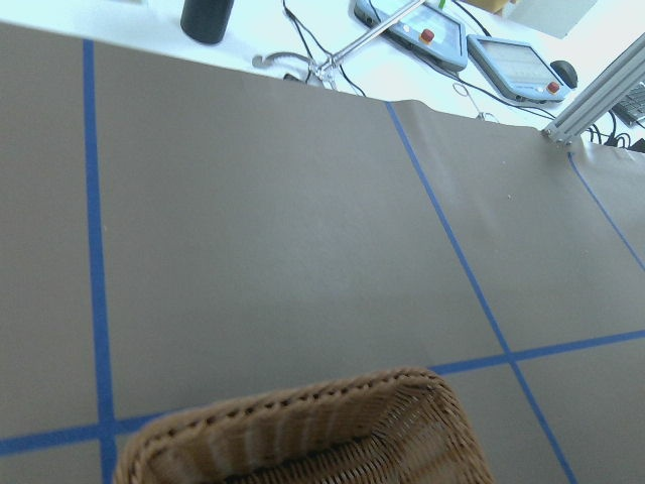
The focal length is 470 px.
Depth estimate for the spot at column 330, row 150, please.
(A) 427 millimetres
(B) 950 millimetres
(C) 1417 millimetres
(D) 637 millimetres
D
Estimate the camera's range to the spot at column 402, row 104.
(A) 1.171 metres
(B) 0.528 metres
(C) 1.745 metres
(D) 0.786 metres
D
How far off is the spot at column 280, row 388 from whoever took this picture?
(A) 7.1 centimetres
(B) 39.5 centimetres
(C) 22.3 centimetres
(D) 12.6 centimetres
B
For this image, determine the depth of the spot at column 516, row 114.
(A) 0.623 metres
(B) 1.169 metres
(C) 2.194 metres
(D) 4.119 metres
B
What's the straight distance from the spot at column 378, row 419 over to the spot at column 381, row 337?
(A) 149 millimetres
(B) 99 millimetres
B
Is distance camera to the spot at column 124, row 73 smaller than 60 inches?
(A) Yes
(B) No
A
